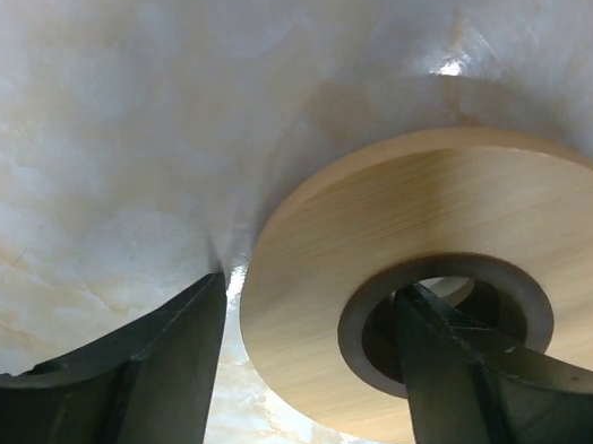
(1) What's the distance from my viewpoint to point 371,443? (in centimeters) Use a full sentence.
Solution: The camera is separated from point 371,443 by 21.9 cm.
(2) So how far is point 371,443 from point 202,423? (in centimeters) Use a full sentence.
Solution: The 3D distance between point 371,443 and point 202,423 comes to 13.4 cm.
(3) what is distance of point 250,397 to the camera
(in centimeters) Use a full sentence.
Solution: The distance from the camera to point 250,397 comes out to 19.2 cm.
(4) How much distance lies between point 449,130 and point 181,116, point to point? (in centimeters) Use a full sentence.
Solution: The distance of point 449,130 from point 181,116 is about 6.8 cm.
